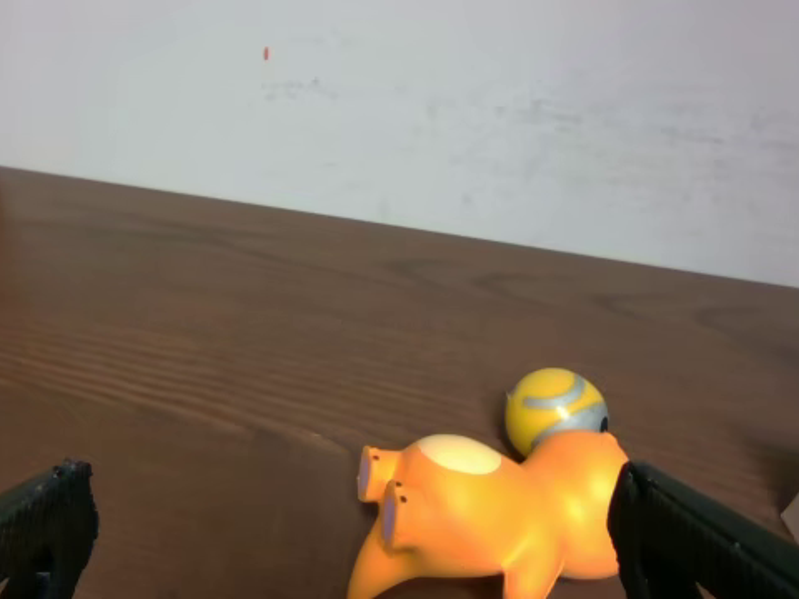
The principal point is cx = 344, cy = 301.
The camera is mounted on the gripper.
Relative to the camera, where is the yellow ball? Axes are x right, y down, z forward; units are cm. [11.8, 5.8, 29.9]
What are the camera-frame x, y, z coordinates of the orange toy animal, in cm? The axes are x right, y down, z forward. [5.6, 8.8, 22.0]
